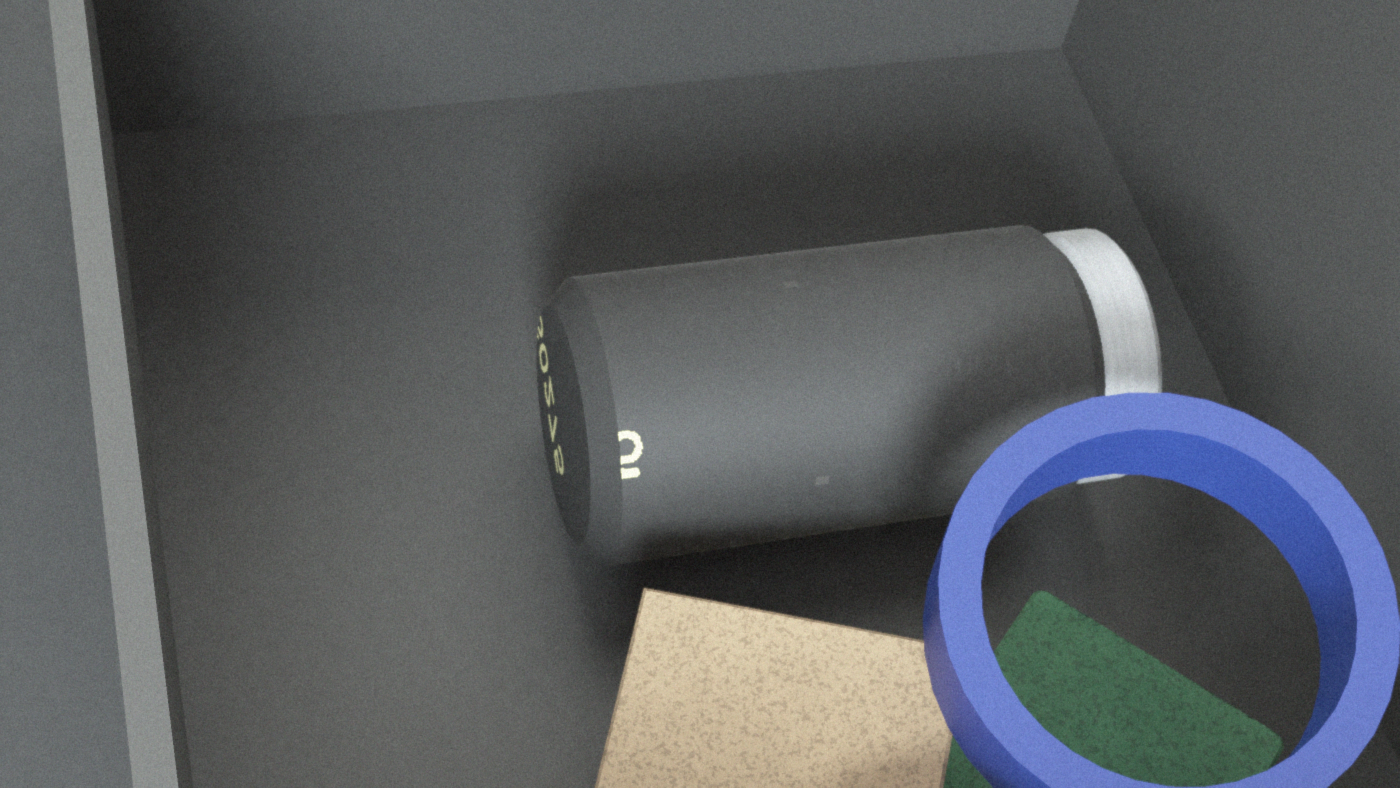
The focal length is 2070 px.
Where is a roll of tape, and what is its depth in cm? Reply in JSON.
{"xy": [1213, 466], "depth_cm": 44.1}
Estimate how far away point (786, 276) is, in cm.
48.9
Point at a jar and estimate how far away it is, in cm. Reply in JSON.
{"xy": [822, 382], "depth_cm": 47.6}
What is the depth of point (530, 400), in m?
0.54
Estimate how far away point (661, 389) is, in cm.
46.7
